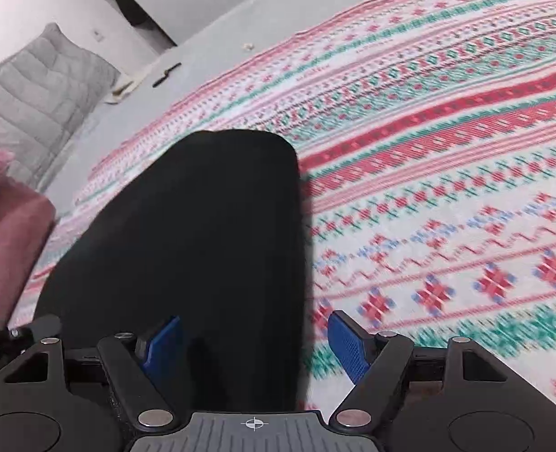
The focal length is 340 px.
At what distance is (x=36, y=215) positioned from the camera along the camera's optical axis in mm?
610

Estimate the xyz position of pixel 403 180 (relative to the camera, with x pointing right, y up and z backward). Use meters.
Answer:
(0.063, 0.023, -0.161)

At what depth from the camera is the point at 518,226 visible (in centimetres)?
11.1

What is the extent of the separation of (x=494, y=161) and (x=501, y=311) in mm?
73

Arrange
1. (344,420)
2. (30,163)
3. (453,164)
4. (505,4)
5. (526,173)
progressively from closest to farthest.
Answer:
(344,420) < (526,173) < (453,164) < (505,4) < (30,163)

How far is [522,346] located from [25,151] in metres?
1.500

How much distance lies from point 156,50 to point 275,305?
2.356 meters

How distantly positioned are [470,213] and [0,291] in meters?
0.786

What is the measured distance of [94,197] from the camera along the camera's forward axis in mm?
510

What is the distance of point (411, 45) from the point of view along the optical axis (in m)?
0.233

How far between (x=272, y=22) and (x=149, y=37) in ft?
6.137

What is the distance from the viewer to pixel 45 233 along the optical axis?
2.046 ft

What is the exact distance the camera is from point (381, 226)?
0.153 m

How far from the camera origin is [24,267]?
1.903 feet

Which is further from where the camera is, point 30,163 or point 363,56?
point 30,163

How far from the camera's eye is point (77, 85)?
51.64 inches

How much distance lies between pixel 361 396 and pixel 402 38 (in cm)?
28.5

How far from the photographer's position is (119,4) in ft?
5.619

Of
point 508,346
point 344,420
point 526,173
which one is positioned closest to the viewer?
point 344,420

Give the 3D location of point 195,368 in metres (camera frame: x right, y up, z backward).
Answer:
(-0.033, -0.057, -0.125)

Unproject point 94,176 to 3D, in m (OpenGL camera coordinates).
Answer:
(-0.376, 0.105, -0.618)

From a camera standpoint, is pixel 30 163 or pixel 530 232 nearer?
pixel 530 232
